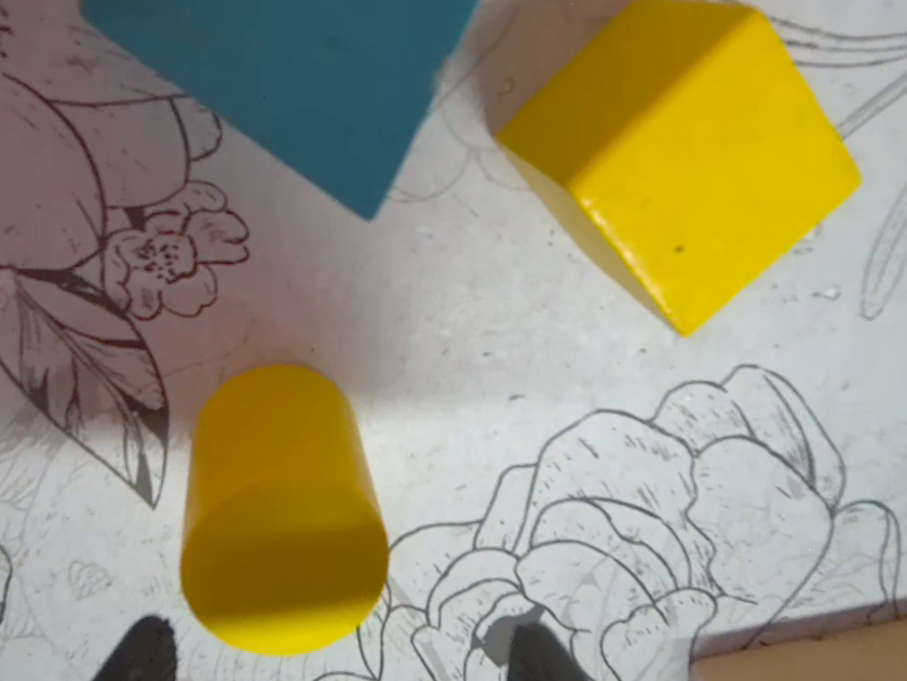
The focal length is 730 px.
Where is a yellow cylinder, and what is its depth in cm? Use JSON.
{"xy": [284, 549], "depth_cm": 10.2}
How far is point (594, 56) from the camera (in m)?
0.110
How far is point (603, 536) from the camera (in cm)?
14.7
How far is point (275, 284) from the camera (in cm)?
12.3
